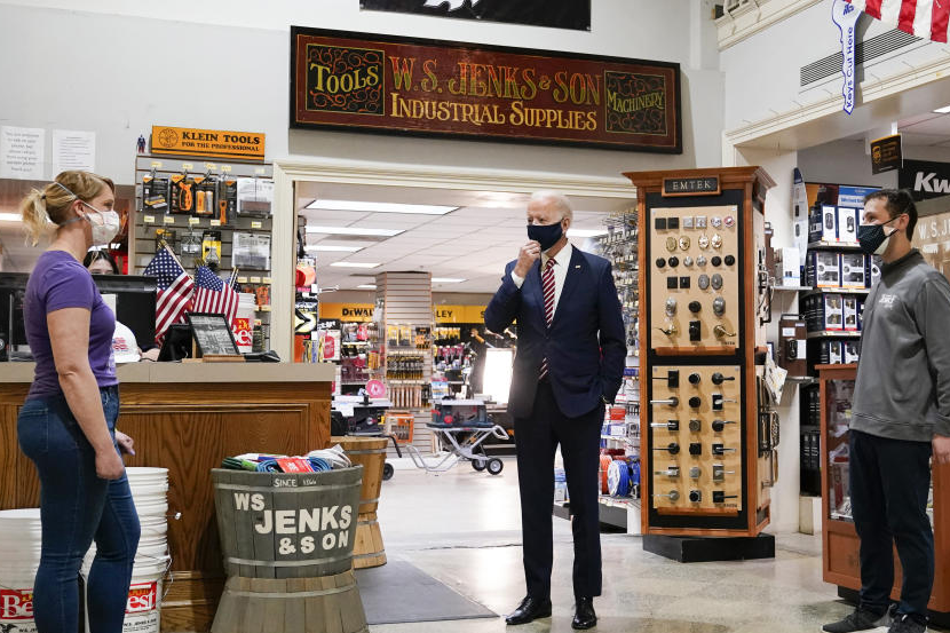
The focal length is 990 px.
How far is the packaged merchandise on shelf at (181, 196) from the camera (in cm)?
601.8
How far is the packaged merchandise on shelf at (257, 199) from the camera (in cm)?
614.1
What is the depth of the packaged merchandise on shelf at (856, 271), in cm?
718.4
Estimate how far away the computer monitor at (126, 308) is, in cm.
408.6
